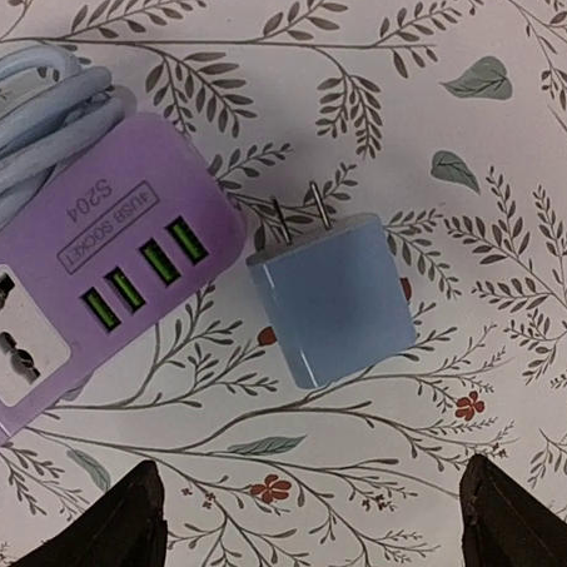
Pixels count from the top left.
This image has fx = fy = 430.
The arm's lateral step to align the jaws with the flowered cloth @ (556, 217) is 11 centimeters right.
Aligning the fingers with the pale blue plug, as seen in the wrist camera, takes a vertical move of 3 centimeters up.
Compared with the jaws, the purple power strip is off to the left.
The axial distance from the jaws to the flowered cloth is 9 centimeters.
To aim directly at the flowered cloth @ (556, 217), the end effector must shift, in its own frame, up.
